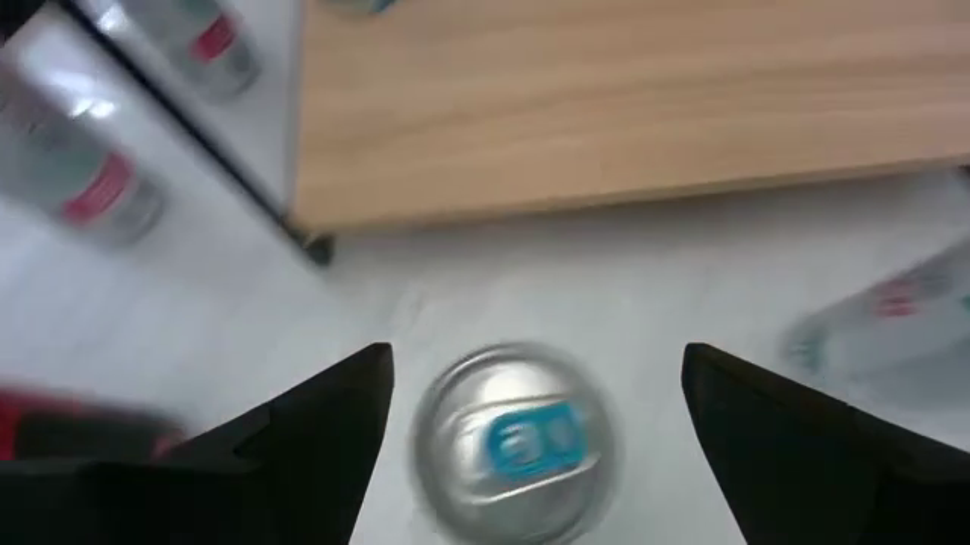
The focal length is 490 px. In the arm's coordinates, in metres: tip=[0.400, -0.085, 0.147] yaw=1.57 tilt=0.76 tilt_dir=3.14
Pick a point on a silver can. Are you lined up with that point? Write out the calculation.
Silver can: pixel (513, 448)
Spot straight below the gripper: (510, 435)
Error right in the image ≈ 0.001 m
Error up in the image ≈ -0.007 m
Image right, in the arm's axes = (cos(yaw), sin(yaw)) = (cos(1.57), sin(1.57)) = (0.001, 1.000)
Image up, in the arm's axes = (-sin(yaw), cos(yaw)) = (-1.000, 0.001)
Move = error right × image right + error up × image up = 0.001 × (0.001, 1.000) + (-0.007) × (-1.000, 0.001) = (0.007, 0.001) m
New position = tip + move = (0.400, -0.085) + (0.007, 0.001) = (0.407, -0.084) m
Length of the move = √(0.007² + 0.001²) = 0.007 m
Lined up (within 0.02 m)? 0.007 < 0.02, so yes
